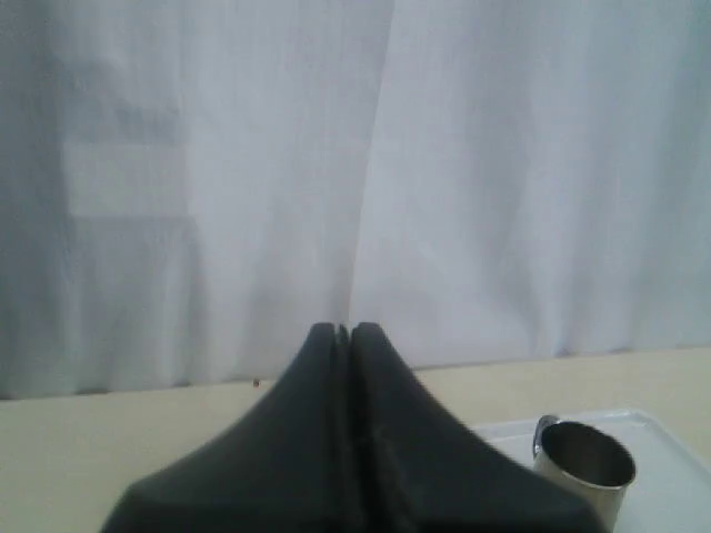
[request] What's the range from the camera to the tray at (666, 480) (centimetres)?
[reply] 55.9 cm
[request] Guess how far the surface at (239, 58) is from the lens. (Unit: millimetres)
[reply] 526 mm
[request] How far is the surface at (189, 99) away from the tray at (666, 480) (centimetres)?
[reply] 60.9 cm
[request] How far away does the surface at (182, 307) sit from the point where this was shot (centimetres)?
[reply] 61.9 cm
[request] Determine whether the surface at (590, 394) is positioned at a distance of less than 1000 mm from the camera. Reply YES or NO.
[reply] YES
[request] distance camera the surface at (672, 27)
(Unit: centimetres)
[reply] 61.0 cm
